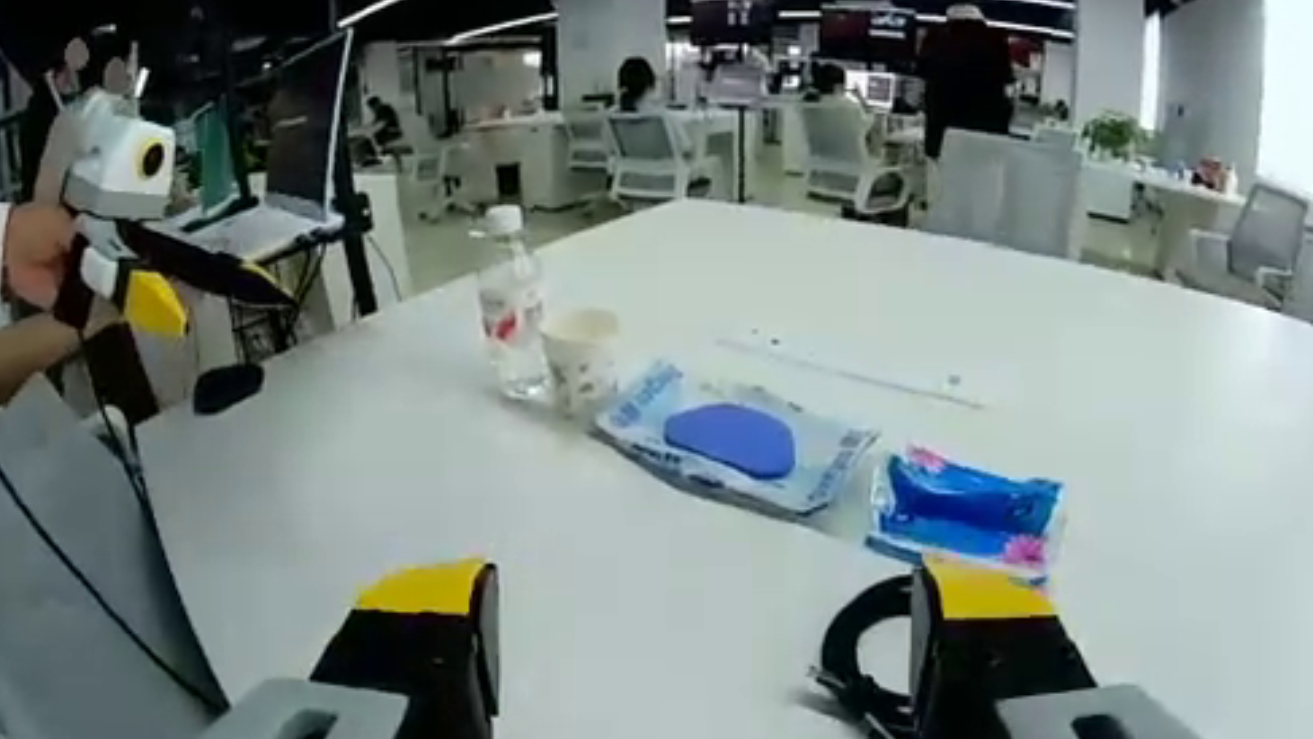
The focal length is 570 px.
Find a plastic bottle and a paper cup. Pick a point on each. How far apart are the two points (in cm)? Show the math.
Plastic bottle: pixel (510, 279), depth ~ 46.9 cm
Paper cup: pixel (583, 333), depth ~ 48.7 cm
Gap in the image plane ~ 7.7 cm
Depth gap = 48.7 - 46.9 = 1.8 cm
Distance = sqrt(gap in the image plane**2 + depth gap**2) = sqrt(7.7**2 + 1.8**2) = 7.9 cm
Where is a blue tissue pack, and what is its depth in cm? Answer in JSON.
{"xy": [726, 440], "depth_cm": 43.5}
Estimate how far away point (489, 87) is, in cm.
524.2
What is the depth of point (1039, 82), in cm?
464.1
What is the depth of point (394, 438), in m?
0.451
